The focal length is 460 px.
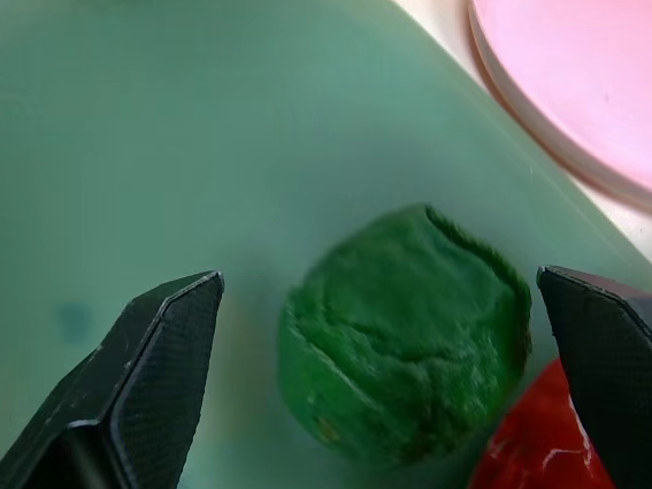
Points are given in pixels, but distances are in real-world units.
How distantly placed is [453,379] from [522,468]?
31 mm

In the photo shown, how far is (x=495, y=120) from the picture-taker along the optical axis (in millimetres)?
190

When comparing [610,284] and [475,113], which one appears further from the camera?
[475,113]

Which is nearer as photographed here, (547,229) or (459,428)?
(459,428)

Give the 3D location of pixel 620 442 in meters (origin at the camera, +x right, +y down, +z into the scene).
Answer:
(0.048, 0.032, 0.072)

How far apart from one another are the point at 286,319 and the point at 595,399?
62 millimetres

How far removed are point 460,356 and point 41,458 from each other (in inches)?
2.86

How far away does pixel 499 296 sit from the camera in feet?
0.326

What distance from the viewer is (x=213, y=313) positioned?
0.096 meters

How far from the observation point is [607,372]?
0.075m

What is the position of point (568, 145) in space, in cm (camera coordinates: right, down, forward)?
(9.9, -4.0, 18.1)

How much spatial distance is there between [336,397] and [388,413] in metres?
0.011

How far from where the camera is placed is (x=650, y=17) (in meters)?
0.242

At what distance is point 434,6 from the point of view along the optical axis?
216 millimetres

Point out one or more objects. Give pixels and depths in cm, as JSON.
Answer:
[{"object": "dark-green vegetable", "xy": [403, 327], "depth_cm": 9.3}]

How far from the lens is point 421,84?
19.2 centimetres

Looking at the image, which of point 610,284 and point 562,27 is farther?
point 562,27

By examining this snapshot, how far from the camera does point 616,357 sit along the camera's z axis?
0.238 ft
